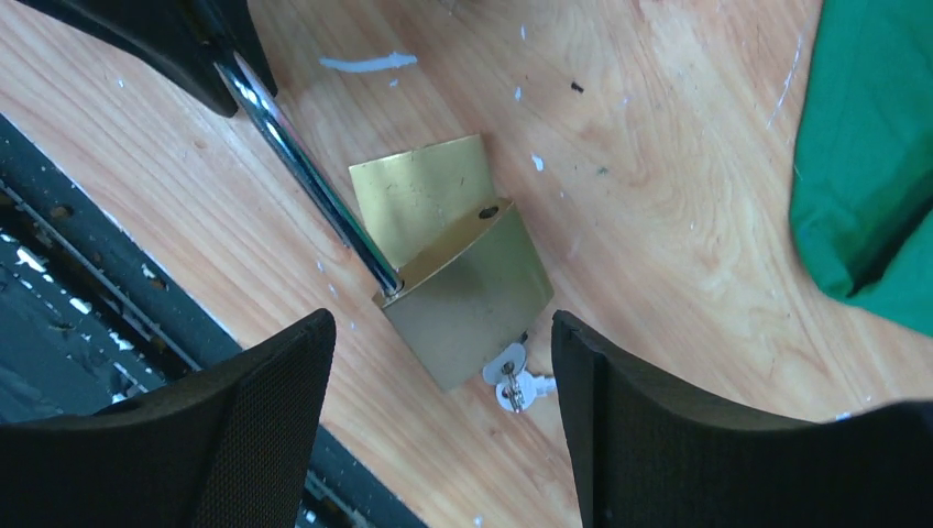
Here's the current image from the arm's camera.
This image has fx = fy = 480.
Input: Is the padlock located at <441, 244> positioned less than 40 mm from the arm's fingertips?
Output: Yep
